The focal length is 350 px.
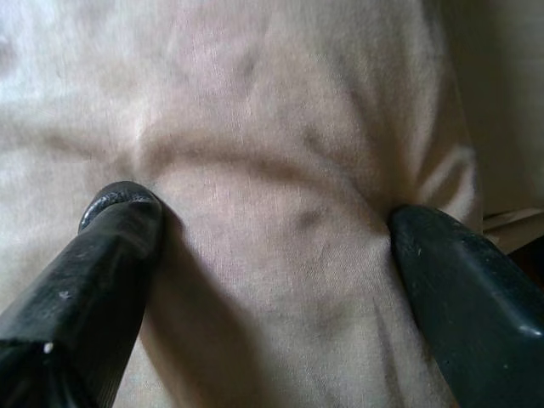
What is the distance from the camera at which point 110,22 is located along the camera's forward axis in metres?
0.090

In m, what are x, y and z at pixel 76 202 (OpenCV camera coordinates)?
(-0.057, 0.000, 0.097)

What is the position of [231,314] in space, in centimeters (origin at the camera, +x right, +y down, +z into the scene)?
(-1.1, 2.9, 8.7)

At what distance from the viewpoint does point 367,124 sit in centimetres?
9.6

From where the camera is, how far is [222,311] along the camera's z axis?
88 mm

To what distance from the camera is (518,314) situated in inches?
2.24

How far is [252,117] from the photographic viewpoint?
0.311ft

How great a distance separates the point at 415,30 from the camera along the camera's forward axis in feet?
0.324

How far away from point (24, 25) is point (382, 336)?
13.3cm

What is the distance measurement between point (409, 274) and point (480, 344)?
0.065 feet

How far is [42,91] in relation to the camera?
9.3cm

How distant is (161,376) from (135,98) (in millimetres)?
76

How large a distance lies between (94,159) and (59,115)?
0.049 feet

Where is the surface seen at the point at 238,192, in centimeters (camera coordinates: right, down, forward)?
(-1.0, -0.3, 9.3)

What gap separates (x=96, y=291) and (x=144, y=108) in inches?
2.12

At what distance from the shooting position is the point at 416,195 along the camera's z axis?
0.092 m

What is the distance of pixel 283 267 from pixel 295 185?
0.022 metres

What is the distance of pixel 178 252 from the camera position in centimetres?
9.1
